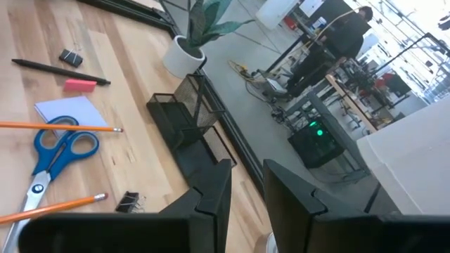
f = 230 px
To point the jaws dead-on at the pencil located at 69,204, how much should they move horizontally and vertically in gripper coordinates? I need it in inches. left 8.2; down 5.4
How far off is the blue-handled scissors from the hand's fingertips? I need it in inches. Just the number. 12.3
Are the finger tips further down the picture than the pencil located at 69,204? no
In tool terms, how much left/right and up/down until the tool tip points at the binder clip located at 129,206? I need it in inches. left 6.0; down 6.6
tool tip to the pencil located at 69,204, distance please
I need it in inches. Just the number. 11.2
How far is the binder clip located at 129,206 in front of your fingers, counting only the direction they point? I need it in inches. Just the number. 6.7
